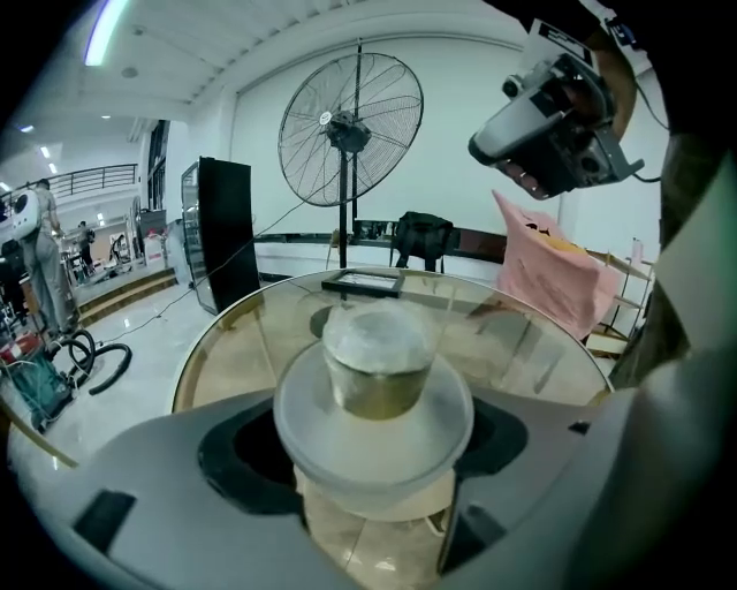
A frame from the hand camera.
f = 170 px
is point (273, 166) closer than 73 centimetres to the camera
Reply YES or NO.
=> NO
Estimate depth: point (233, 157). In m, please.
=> 1.539 metres
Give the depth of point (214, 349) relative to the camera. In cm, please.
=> 18.2 centimetres
